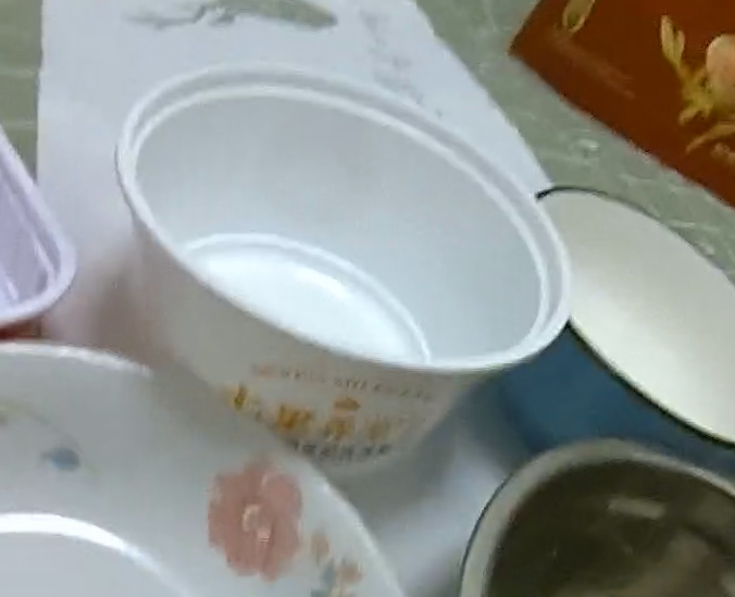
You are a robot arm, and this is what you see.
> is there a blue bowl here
yep
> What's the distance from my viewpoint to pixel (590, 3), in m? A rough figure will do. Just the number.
0.61
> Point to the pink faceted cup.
pink faceted cup not found
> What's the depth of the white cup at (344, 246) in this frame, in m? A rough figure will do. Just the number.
0.32
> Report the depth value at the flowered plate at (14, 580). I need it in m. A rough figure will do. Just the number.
0.18
